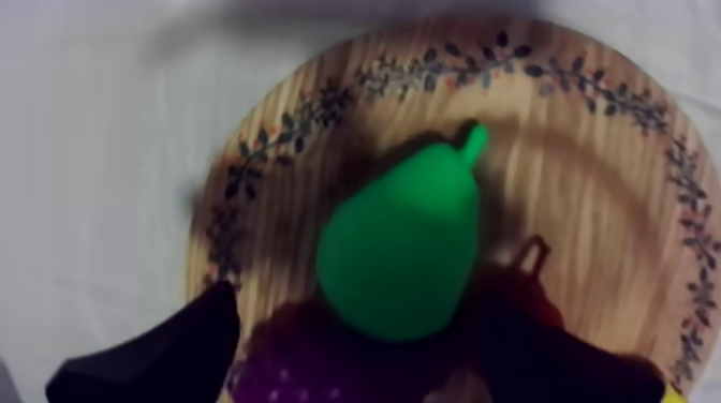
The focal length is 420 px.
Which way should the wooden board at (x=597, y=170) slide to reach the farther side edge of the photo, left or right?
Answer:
left
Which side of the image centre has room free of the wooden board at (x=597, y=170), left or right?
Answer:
left
